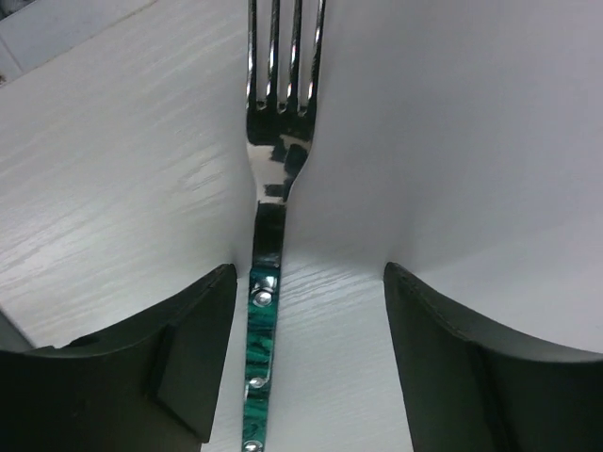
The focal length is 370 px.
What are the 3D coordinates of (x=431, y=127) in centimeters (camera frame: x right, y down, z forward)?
(4.4, -3.4, 12.7)

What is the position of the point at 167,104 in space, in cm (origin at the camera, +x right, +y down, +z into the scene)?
(-4.8, -4.2, 12.6)

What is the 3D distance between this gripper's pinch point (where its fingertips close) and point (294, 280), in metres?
0.007

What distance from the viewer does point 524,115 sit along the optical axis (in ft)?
0.41

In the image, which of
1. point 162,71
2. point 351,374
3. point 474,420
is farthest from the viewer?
point 351,374

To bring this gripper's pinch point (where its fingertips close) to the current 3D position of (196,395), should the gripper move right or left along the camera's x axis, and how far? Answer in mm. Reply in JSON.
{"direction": "left", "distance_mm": 31}

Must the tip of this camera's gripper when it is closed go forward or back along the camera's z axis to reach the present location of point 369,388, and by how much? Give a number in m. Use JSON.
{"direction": "forward", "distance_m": 0.025}

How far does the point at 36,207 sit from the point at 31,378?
0.397 ft

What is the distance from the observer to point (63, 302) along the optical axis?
15.9 centimetres

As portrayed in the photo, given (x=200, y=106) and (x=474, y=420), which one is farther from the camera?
(x=200, y=106)

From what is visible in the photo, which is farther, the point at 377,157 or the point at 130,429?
the point at 377,157

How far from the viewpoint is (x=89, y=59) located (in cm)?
12.1

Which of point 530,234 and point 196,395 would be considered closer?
point 196,395

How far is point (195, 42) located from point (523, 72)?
0.11m

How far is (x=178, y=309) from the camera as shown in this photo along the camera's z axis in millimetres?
98

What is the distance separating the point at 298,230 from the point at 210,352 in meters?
0.06

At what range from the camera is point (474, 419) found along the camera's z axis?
6.8 cm

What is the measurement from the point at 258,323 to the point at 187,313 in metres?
0.06

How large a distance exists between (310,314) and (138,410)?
95 millimetres

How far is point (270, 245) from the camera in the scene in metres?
0.14

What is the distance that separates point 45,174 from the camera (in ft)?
0.45

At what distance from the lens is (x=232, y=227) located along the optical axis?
0.469 feet

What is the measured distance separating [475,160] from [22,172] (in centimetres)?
16.7

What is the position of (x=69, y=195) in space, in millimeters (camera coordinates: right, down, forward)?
(-91, -12, 139)

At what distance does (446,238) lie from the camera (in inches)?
5.65

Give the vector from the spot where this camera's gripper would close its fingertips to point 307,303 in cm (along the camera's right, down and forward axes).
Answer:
(0.0, 1.3, 0.7)

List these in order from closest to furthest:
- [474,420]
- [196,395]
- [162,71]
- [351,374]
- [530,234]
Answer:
[474,420] < [196,395] < [162,71] < [530,234] < [351,374]
